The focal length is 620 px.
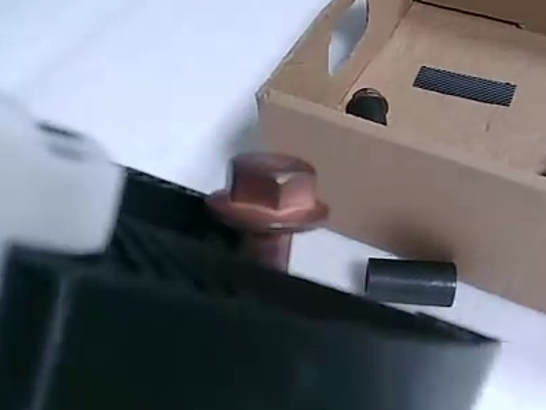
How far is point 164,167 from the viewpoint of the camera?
1.020ft

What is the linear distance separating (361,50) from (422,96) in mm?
41

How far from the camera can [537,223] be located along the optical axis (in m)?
0.212

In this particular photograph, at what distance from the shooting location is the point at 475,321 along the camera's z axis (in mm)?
241

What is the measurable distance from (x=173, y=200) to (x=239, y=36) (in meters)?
0.286

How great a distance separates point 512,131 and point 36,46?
280mm

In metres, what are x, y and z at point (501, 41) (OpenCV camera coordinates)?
(0.127, -0.090, 0.356)

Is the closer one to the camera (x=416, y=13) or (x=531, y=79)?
(x=531, y=79)

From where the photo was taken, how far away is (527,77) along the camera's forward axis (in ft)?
1.097

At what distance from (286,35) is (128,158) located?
0.129 m

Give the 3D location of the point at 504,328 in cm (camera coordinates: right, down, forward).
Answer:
(9.0, 4.8, 23.9)

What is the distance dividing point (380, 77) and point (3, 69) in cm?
22.0

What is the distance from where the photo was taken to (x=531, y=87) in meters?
0.329

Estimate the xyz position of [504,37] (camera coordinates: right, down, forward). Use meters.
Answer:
(0.130, -0.093, 0.358)

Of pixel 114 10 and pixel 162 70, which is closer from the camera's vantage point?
pixel 162 70

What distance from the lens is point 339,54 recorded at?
0.361 metres

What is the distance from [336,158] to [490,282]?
3.12 inches

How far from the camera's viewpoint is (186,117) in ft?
1.101

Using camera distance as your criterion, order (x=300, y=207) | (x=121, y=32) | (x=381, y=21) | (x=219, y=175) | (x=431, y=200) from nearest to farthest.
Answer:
(x=300, y=207), (x=431, y=200), (x=219, y=175), (x=381, y=21), (x=121, y=32)

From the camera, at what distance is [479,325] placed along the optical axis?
24.0 centimetres

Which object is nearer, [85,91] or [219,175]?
[219,175]

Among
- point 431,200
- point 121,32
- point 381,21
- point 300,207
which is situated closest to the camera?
point 300,207

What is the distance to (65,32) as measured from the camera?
1.305 ft
